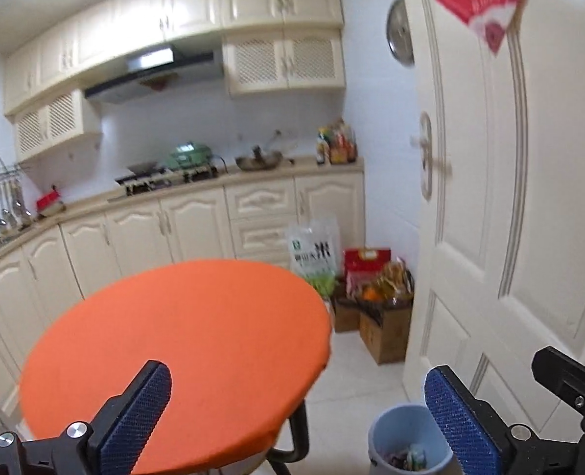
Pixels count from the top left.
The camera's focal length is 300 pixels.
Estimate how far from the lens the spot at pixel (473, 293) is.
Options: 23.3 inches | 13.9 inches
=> 23.3 inches
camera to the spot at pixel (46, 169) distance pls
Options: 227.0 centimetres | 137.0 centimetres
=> 227.0 centimetres
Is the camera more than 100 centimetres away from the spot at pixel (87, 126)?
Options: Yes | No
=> Yes
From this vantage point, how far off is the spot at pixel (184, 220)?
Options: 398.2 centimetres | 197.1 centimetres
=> 197.1 centimetres
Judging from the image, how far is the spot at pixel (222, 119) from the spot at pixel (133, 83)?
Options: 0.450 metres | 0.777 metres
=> 0.777 metres
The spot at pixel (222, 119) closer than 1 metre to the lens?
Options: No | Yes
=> No
